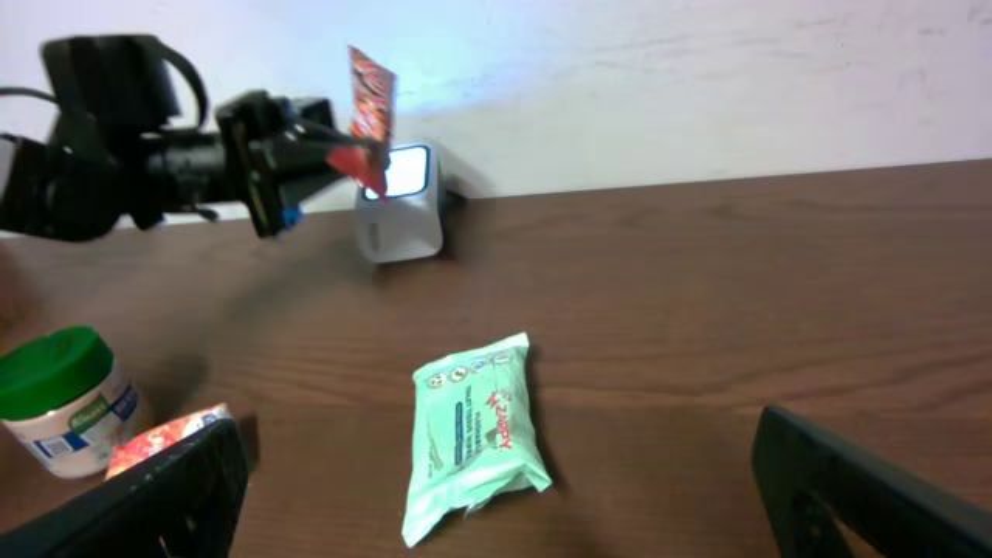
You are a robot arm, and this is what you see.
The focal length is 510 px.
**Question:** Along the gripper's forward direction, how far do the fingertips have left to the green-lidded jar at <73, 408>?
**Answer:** The along-axis distance from the fingertips to the green-lidded jar at <73, 408> works out to 18 cm.

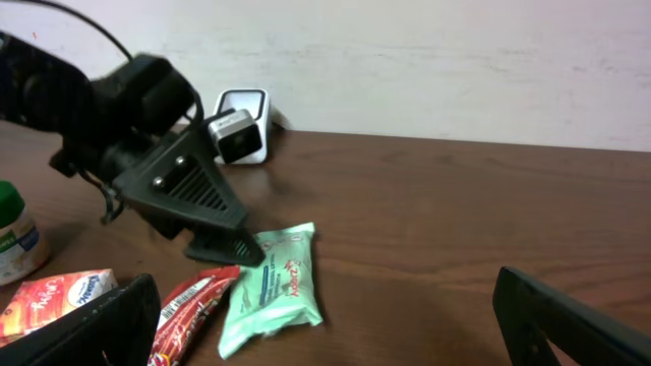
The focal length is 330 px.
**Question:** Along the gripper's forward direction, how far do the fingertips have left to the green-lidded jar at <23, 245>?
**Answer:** The along-axis distance from the fingertips to the green-lidded jar at <23, 245> works out to 19 cm.

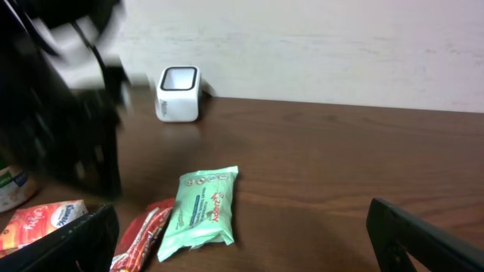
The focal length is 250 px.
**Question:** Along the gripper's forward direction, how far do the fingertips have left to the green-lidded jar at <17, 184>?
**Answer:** The along-axis distance from the fingertips to the green-lidded jar at <17, 184> works out to 19 cm.

